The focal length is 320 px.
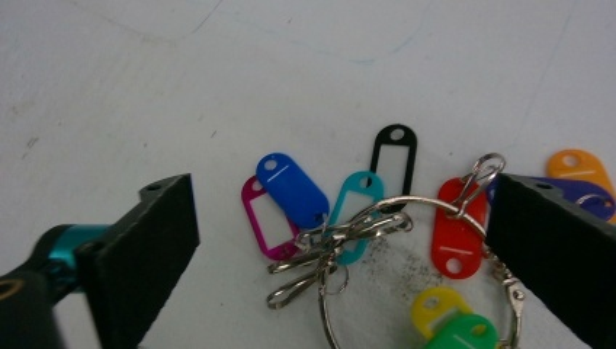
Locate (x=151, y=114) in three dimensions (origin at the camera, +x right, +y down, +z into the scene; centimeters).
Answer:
(-9.8, -3.7, 19.7)

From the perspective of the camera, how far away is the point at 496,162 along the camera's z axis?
0.157 meters

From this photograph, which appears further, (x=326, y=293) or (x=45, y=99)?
(x=45, y=99)

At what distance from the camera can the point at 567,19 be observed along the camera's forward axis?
173mm

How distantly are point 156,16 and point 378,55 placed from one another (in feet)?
0.520

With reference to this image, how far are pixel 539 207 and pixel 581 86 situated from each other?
132 mm

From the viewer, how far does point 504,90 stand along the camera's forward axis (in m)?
0.167

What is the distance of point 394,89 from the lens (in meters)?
0.177

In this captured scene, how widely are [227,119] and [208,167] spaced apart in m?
0.031

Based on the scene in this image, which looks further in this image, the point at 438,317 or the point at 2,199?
the point at 2,199

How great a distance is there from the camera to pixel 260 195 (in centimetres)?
16.9

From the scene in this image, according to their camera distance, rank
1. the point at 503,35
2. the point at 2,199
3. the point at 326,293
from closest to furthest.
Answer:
the point at 326,293, the point at 503,35, the point at 2,199

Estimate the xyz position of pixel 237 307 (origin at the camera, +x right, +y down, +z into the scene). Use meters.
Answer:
(-0.035, 0.066, 0.156)

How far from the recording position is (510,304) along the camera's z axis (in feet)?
0.452

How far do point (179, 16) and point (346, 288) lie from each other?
0.679ft

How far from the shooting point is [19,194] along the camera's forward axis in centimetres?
19.6

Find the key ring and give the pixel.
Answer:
[406, 240]

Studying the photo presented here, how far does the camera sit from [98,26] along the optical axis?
0.744ft
